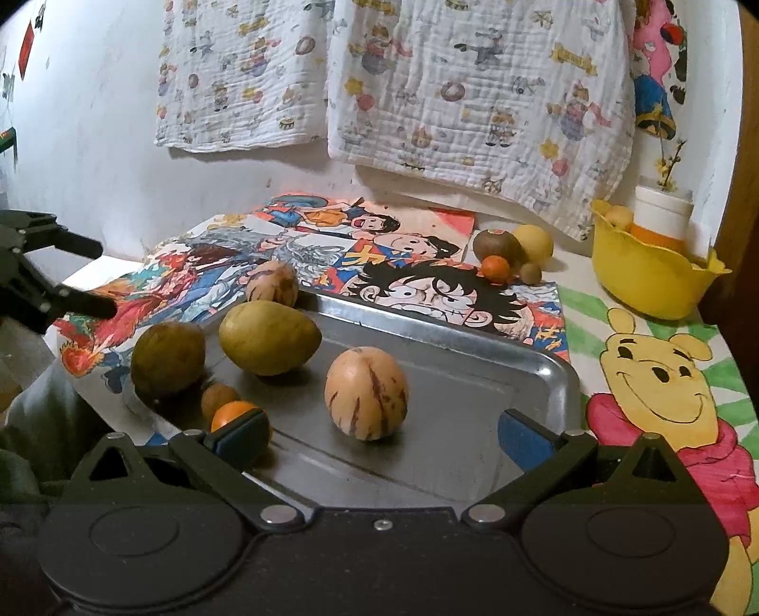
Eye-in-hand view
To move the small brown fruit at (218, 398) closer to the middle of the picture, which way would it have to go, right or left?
Right.
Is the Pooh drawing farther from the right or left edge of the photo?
Left.
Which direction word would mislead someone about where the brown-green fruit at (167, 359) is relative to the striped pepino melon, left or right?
Right.
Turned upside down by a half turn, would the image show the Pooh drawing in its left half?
Yes.
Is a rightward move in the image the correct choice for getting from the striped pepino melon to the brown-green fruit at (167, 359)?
No.
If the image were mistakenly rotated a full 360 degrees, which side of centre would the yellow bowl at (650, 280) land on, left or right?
Right.
